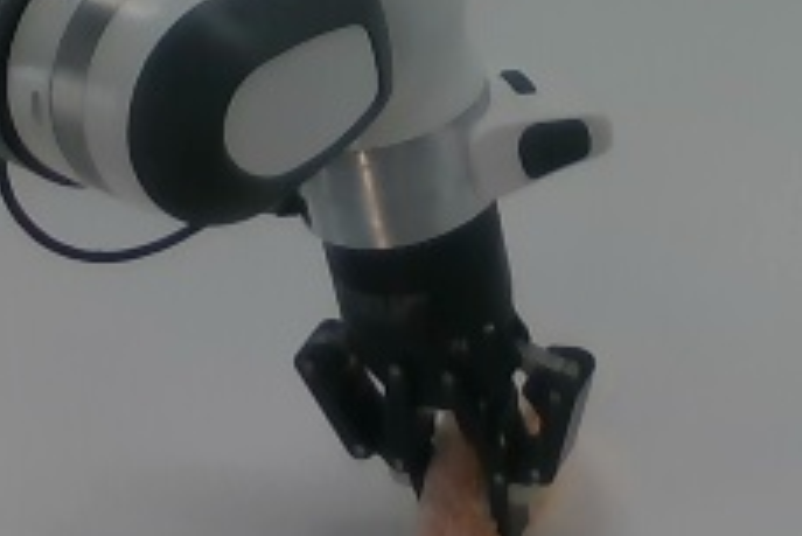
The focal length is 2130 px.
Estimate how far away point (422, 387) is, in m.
0.913
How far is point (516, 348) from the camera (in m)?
0.895
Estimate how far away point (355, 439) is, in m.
0.943
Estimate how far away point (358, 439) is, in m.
0.942
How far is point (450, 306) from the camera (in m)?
0.863
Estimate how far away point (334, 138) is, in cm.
76.6
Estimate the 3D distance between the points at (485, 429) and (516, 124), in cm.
14.5
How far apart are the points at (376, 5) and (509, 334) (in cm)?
18.4
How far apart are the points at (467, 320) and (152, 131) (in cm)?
19.8
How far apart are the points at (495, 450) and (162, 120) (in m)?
0.266
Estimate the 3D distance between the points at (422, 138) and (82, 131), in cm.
13.9
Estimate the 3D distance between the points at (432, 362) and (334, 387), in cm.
5.6
